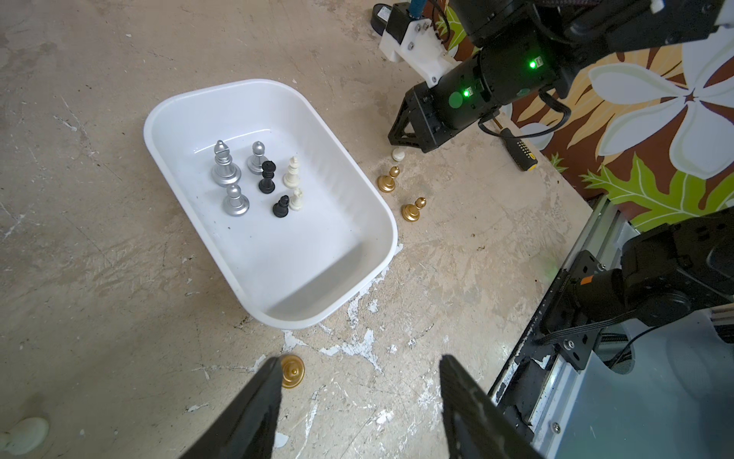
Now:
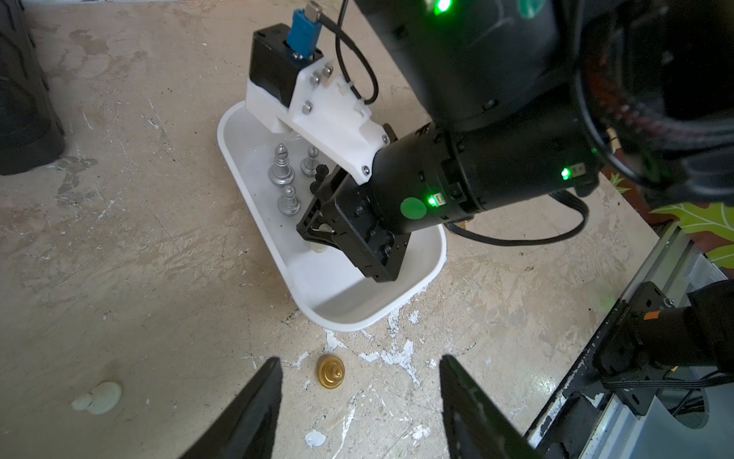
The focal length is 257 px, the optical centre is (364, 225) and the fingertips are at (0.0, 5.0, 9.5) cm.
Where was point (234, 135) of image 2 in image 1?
[165, 135]
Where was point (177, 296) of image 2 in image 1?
[111, 314]
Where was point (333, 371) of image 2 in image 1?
[290, 370]
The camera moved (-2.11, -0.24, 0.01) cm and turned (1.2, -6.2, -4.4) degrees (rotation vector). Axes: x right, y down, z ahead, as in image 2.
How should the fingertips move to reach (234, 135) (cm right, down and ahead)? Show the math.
Same point in image 1: (165, 135)
Lens distortion: small
Without the rotation = (165, 135) rotated by (-1.2, 6.2, 4.4) degrees = (214, 134)
Shift in x = 214 − 234 = -20 px
Pixels from centre = 214 − 364 = -150 px
Depth = (focal length × move right − pixels from centre × move ahead) / shift = (257 × (-2.11) − (-150) × 0.01) / (-20) = (-542.27 − (-1.5)) / (-20) = -540.77 / (-20) = 27.0 cm
Right of the camera ≈ -13.6 cm
Down from the camera ≈ -8.8 cm
From the fingertips = (right, down, depth) − fingertips = (-13.6, -8.8, 27.0) − (0.0, 5.0, 9.5) = (-13.6, -13.8, 17.5) cm
Is that point where the fingertips would close? no
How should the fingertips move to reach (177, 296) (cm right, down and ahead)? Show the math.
Same point in image 1: (111, 314)
Lens distortion: small
Without the rotation = (111, 314) rotated by (-1.2, 6.2, 4.4) degrees = (154, 294)
Shift in x = 154 − 177 = -23 px
Pixels from centre = 154 − 364 = -210 px
Depth = (focal length × move right − pixels from centre × move ahead) / shift = (257 × (-2.11) − (-210) × 0.01) / (-23) = (-542.27 − (-2.1)) / (-23) = -540.17 / (-23) = 23.5 cm
Right of the camera ≈ -17.1 cm
Down from the camera ≈ 6.1 cm
From the fingertips = (right, down, depth) − fingertips = (-17.1, 6.1, 23.5) − (0.0, 5.0, 9.5) = (-17.1, 1.1, 14.0) cm
Is that point where the fingertips would close? no
